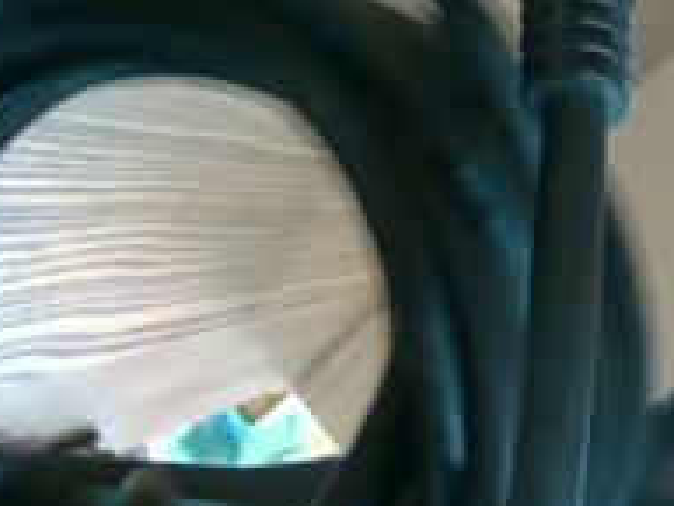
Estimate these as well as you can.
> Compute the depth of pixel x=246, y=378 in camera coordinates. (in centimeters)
Its depth is about 82.4 centimeters.
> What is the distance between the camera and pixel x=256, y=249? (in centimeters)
54.4 centimeters.
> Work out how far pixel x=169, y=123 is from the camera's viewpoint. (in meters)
About 0.359 meters from the camera.
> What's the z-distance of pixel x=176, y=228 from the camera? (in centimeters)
Estimated at 44.4 centimeters.
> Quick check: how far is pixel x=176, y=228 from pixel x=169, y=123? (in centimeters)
I'd say 9.1 centimeters.
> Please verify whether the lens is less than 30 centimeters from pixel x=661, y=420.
yes
